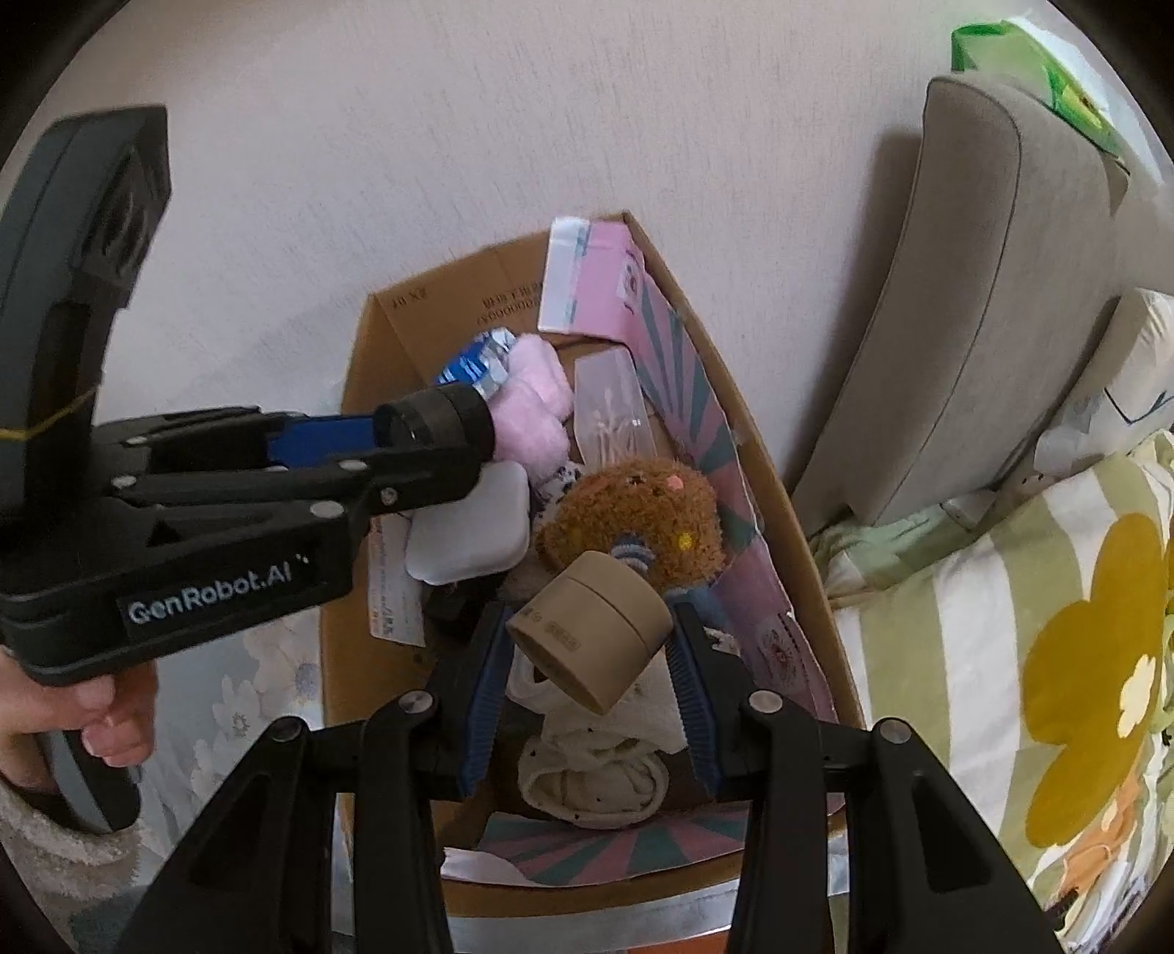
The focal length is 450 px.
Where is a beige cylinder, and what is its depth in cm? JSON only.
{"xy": [596, 624], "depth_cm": 9.8}
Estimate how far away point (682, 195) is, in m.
0.23
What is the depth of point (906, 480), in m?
0.32
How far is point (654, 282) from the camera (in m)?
0.20
